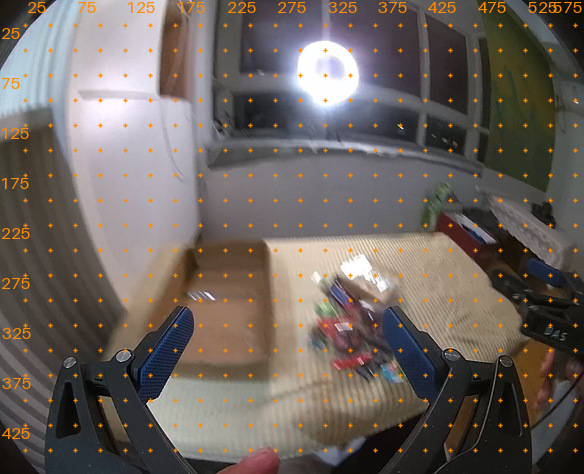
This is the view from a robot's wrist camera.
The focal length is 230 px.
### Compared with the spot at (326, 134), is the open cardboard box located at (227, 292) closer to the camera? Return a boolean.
true

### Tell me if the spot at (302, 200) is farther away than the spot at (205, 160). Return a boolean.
true

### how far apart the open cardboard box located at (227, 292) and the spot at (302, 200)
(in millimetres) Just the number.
654

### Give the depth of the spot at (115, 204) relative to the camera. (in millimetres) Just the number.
308

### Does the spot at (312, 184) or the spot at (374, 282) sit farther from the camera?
spot at (312, 184)

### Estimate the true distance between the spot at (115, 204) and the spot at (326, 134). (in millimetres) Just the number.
1520

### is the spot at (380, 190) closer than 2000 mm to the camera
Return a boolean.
true

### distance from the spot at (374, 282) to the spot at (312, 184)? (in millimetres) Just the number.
632

